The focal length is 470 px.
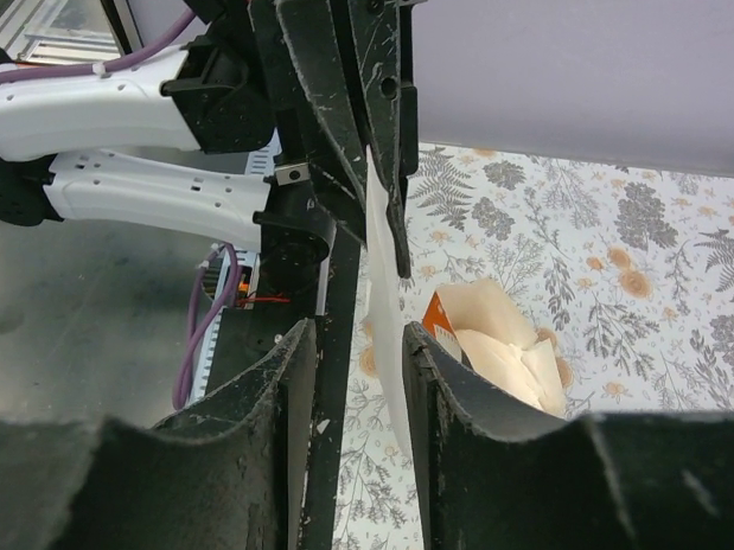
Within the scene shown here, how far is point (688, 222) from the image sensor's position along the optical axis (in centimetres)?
66.0

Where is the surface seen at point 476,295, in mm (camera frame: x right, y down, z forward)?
(103, 20, 438)

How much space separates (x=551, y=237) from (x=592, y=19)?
0.281 metres

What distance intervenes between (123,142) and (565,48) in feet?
1.864

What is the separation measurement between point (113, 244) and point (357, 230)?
45.0 centimetres

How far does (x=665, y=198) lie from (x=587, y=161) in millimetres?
123

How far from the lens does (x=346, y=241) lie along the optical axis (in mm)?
596

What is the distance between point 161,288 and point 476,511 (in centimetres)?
53.5

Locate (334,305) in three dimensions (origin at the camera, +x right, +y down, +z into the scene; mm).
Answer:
(-38, 36, 549)

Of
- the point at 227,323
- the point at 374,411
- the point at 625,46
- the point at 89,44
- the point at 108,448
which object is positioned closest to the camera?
the point at 108,448

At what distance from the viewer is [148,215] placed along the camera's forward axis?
424 mm

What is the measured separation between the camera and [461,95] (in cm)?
69.4

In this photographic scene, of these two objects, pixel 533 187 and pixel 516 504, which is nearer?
pixel 516 504

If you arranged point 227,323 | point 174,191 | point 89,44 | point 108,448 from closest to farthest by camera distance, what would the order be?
1. point 108,448
2. point 174,191
3. point 227,323
4. point 89,44

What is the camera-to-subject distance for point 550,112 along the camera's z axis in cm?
71.1

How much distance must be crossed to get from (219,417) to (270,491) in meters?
0.014

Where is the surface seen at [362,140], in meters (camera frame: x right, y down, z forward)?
(-0.002, -0.058, 0.200)

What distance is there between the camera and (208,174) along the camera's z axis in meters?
0.432

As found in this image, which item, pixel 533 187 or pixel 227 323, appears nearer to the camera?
pixel 227 323

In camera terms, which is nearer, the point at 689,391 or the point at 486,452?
the point at 486,452

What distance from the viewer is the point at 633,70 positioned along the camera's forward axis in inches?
25.48

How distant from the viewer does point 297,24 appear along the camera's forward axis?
18.6 cm

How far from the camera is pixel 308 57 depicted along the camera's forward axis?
191mm
